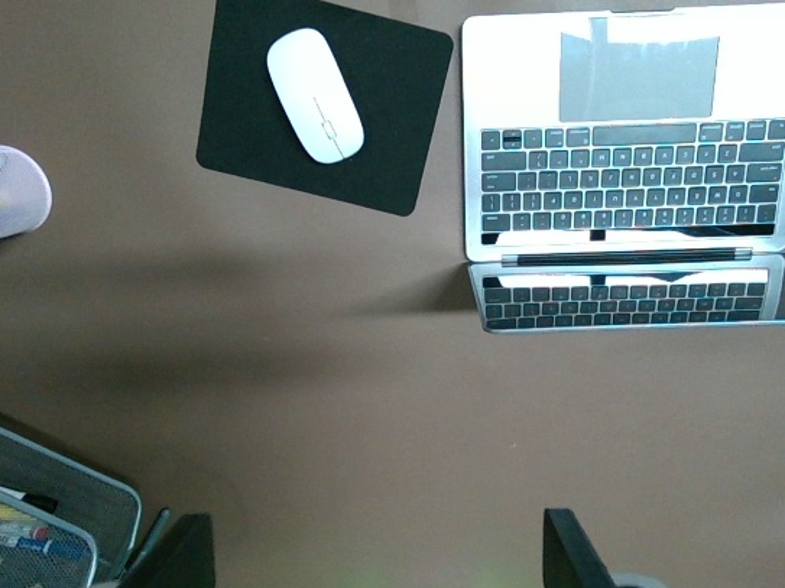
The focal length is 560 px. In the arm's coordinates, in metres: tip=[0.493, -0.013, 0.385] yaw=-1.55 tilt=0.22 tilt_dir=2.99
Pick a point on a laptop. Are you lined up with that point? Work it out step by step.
Laptop: at (635, 139)
Where the gripper would land: (420, 255)
Gap right in the image ≈ 0.194 m
Gap up in the image ≈ 0.103 m
Image right, in the arm's axes = (cos(yaw), sin(yaw)) = (cos(-1.55), sin(-1.55)) = (0.021, -1.000)
Image up, in the arm's axes = (-sin(yaw), cos(yaw)) = (1.000, 0.021)
Move = gap right × image right + gap up × image up = 0.194 × (0.021, -1.000) + 0.103 × (1.000, 0.021) = (0.107, -0.192) m
Goal = tip + move = (0.493, -0.013) + (0.107, -0.192) = (0.600, -0.205) m
Length of the move = √(0.107² + (-0.192)²) = 0.220 m
Lined up (within 0.02 m)? 0.220 ≥ 0.02, so no
